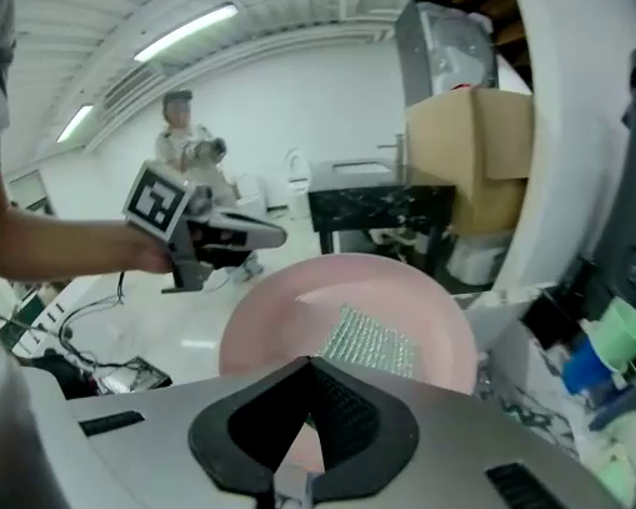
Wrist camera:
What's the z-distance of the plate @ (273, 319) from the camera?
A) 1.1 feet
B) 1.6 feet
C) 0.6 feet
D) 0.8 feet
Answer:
D
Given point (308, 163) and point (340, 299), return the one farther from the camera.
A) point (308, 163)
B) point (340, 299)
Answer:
A
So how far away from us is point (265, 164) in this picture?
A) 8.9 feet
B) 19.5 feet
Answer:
A
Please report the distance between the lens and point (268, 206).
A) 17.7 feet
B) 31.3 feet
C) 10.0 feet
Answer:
C
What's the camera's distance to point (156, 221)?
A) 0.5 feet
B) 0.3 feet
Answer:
A
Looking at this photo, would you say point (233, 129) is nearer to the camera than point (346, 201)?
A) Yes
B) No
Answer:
B
